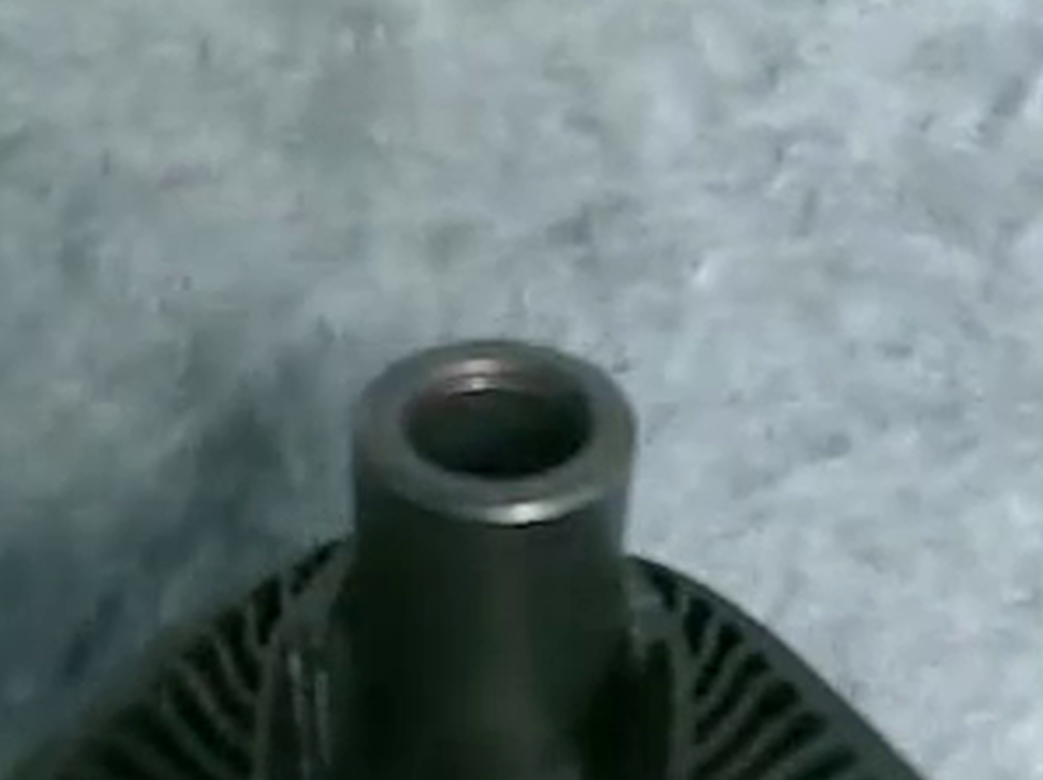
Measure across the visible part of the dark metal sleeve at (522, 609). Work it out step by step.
Real size ≈ 2.2 cm
Edges: (340, 593), (633, 620)
Apparent size = √((633 − 340)² + (620 − 593)²) = 294 px
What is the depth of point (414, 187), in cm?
19.5
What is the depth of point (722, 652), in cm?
11.6
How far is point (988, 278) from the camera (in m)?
0.186
